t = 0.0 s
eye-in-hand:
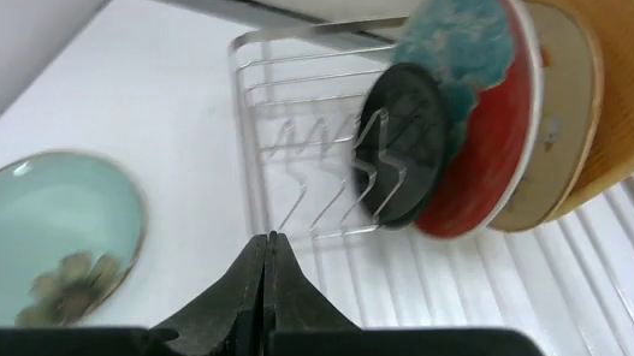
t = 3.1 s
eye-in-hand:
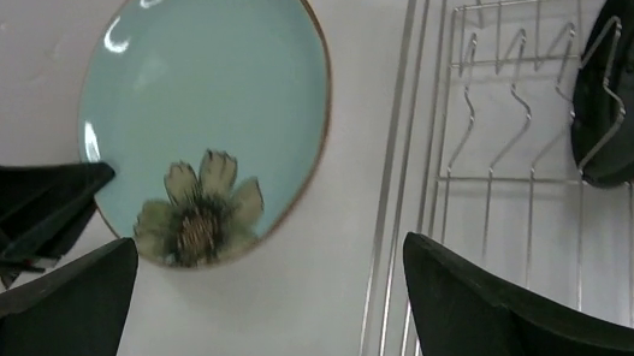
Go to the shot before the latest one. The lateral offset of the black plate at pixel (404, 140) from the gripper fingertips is 4.2 in to the right.
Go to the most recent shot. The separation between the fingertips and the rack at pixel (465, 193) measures 11.1 in.
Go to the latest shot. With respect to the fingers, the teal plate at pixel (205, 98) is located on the left.
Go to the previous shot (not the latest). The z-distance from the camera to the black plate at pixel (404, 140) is 15.7 in.
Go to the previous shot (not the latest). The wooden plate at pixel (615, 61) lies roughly 12.6 in from the fingertips.
